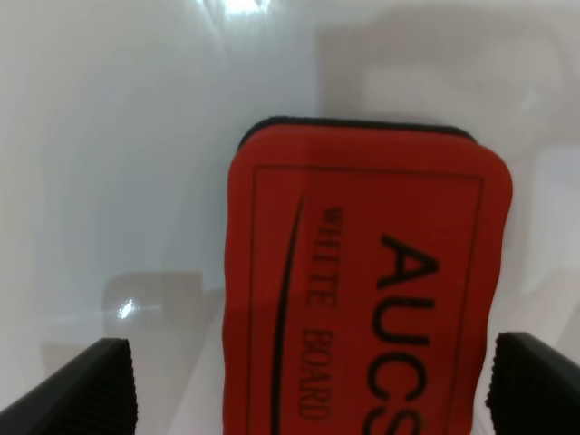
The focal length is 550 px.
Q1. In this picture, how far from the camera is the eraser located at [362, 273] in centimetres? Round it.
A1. 11

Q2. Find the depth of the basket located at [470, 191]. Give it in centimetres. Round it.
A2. not in view

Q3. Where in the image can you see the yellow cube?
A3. no yellow cube in view

